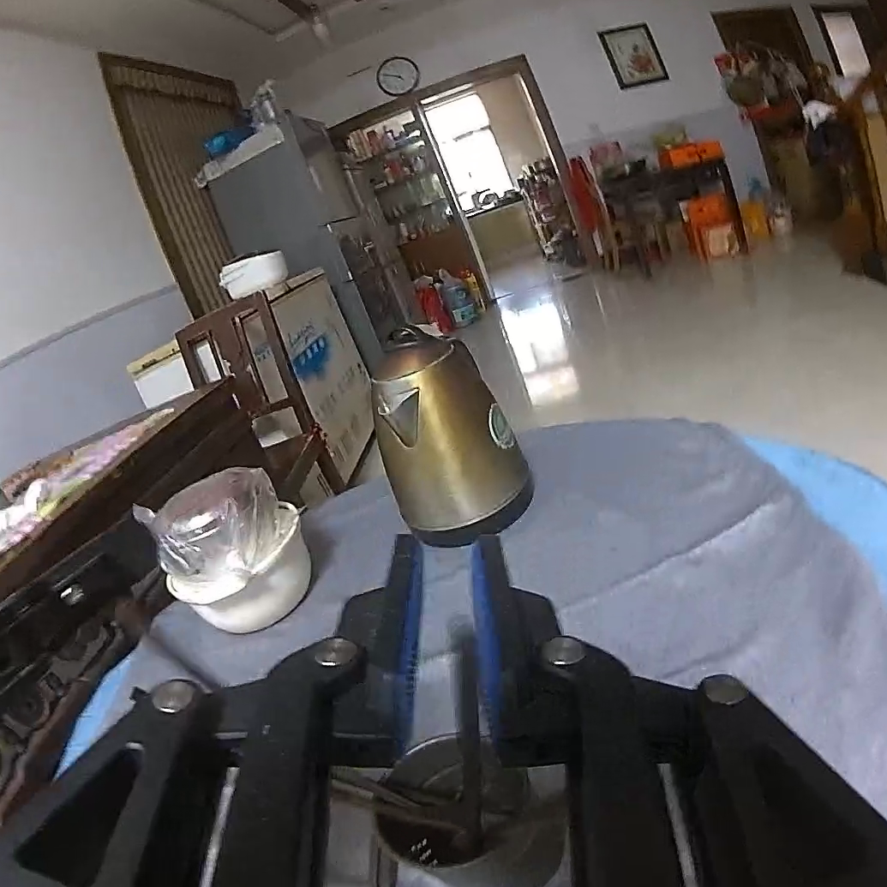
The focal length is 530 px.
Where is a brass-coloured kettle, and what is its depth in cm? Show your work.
Location: (458, 469)
Opposite edges: (382, 458), (501, 408)
Size in pixels = sqrt((501 - 382)^2 + (458 - 408)^2) = 129 px
Real size: about 13.5 cm
Depth = focal length * real size / size in pixels = 530 * 13.5 / 129 = 55.5 cm
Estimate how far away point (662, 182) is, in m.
3.450
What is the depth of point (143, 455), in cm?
71.5
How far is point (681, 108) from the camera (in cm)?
361.5
